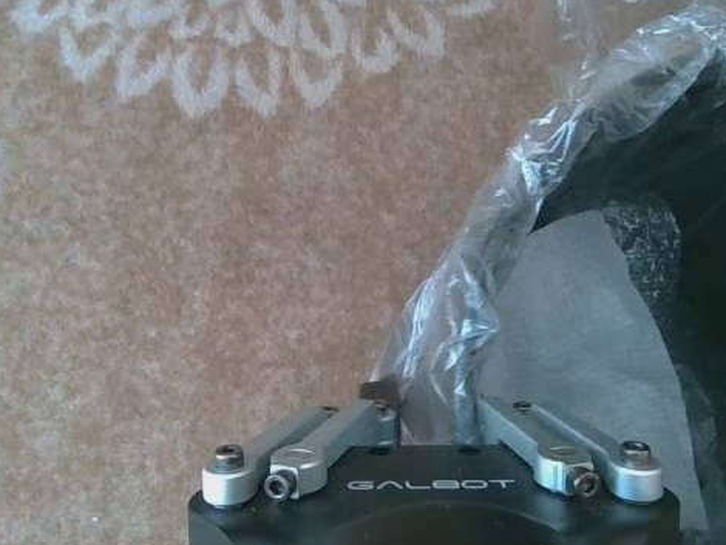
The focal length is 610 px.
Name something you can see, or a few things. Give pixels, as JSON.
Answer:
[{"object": "bin", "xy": [586, 337]}]

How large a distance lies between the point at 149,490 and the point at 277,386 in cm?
9.6

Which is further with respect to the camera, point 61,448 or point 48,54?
point 48,54

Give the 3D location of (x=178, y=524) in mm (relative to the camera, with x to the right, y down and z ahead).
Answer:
(-110, 151, 370)

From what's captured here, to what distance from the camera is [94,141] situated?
415 mm

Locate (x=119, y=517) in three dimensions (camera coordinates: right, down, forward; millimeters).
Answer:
(-145, 146, 368)

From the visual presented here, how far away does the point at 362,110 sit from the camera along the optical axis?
0.436m

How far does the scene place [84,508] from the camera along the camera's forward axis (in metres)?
0.367

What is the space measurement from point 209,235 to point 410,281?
138mm

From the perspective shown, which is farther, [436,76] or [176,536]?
[436,76]

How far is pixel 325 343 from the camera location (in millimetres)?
399

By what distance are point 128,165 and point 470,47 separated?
262 millimetres

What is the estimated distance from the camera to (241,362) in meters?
0.392

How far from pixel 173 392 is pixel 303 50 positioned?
10.10 inches

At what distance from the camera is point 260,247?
409 millimetres

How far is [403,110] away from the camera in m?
0.438

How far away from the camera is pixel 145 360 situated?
1.271ft
